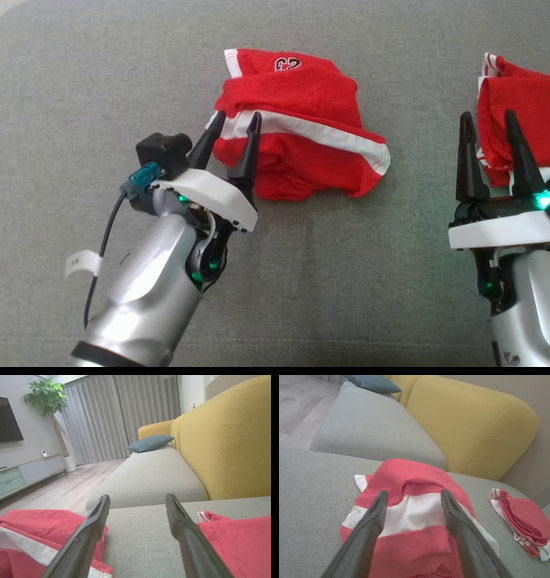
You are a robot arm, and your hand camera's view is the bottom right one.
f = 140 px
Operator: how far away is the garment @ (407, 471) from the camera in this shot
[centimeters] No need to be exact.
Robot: 12 cm.
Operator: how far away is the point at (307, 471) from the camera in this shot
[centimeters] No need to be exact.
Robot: 25 cm.
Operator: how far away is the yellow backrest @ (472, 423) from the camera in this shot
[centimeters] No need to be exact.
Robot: 62 cm.
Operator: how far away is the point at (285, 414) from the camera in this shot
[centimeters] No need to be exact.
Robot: 111 cm.
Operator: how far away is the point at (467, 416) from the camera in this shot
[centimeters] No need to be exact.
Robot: 66 cm.
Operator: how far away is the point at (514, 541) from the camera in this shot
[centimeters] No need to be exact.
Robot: 28 cm.
